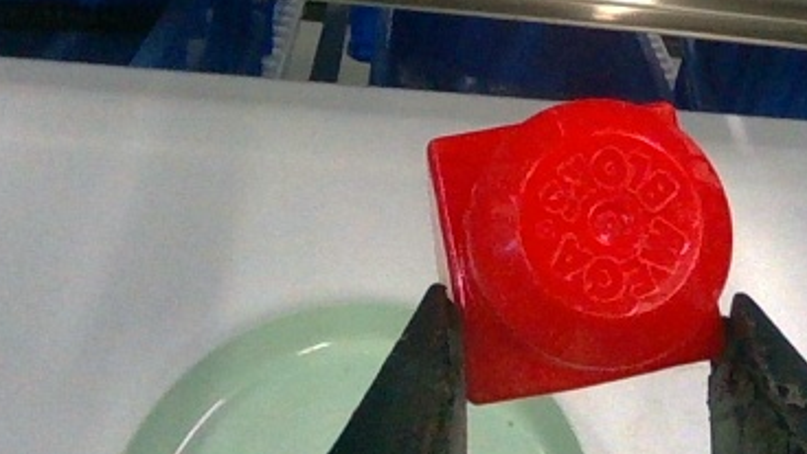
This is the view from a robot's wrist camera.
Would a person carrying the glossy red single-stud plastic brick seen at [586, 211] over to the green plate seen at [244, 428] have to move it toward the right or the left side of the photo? left
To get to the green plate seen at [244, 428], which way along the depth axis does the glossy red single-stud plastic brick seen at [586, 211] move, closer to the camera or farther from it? farther
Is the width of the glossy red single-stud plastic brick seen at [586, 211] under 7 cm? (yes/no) Yes
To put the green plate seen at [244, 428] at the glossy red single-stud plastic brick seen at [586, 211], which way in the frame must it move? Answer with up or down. up
